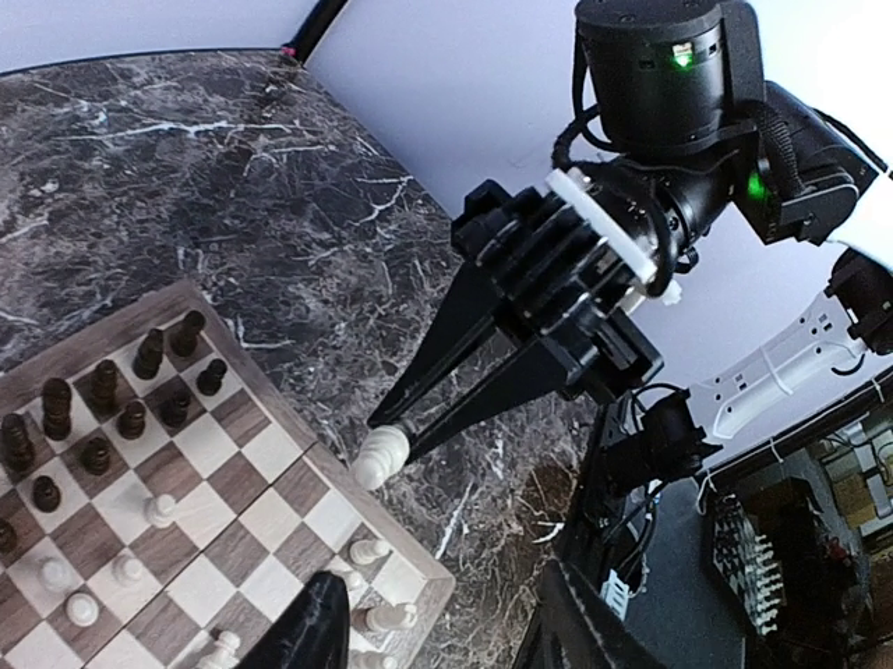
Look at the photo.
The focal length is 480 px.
Operator: From where this photo was taken, how far away is the white pawn at (x=383, y=456)?
Robot: 165 mm
Operator: Along the approach direction, how far is the board at (x=271, y=509) past the fingertips?
Robot: 132 mm
Operator: Relative to the gripper, how far over to the left or right is the board at (x=271, y=509)?
Robot: left: 99 mm
Operator: Does the end effector have to travel left to line up with the white pawn at (x=383, y=456)?
Robot: yes
